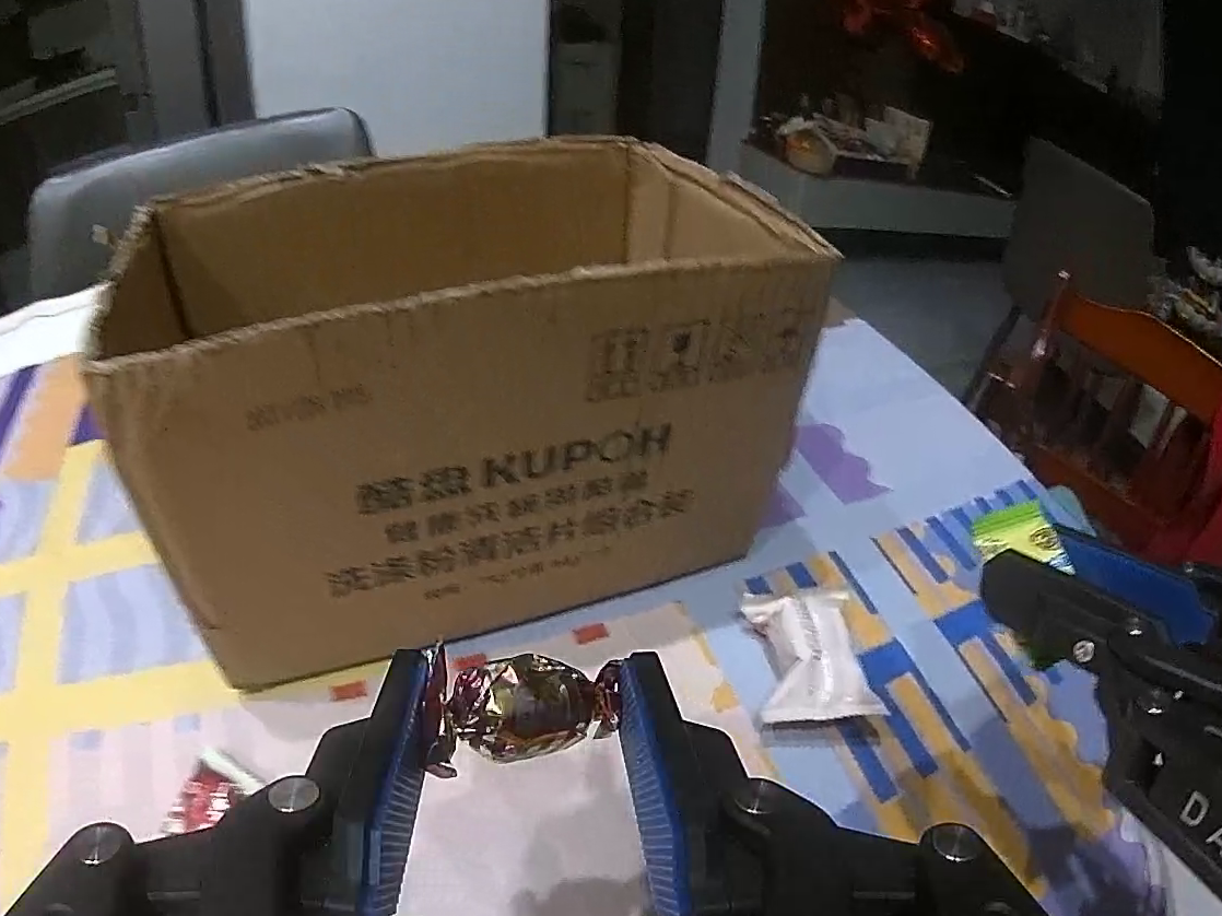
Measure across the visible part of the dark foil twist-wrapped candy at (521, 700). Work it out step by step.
True size ≈ 2.0 cm
Opposite edges: (517, 760), (525, 654)
Apparent size = √((525 − 517)² + (760 − 654)²) = 106 px
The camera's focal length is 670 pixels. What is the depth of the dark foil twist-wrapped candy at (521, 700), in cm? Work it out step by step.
Distance = focal length × true size ÷ apparent size = 670 × 2.0 ÷ 106 = 12.6 cm
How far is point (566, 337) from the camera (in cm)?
17.8
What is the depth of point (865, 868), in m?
0.064
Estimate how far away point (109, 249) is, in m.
0.536
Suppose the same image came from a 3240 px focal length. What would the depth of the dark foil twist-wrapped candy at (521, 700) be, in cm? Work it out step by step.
Distance = focal length × true size ÷ apparent size = 3240 × 2.0 ÷ 106 = 61.1 cm
